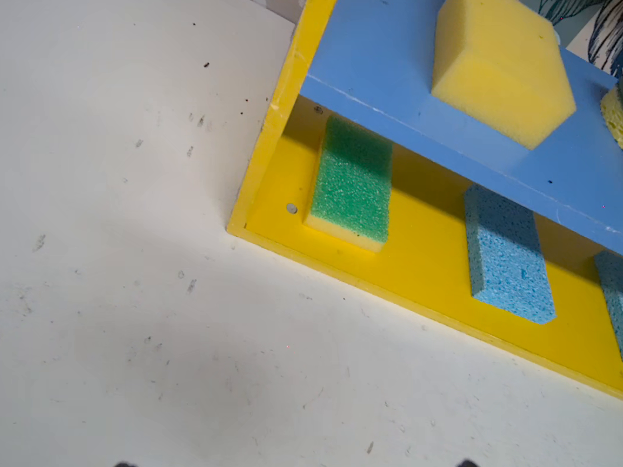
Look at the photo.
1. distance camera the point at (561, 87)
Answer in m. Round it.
Maybe 0.23 m.
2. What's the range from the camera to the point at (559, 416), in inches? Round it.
That's 13 in.
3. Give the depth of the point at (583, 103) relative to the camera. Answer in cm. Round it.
Depth: 31 cm.
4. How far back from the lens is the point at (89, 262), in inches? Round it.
It's about 10 in away.
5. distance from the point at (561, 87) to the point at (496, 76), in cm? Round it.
Estimated: 4 cm.
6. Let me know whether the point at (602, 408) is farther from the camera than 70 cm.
No
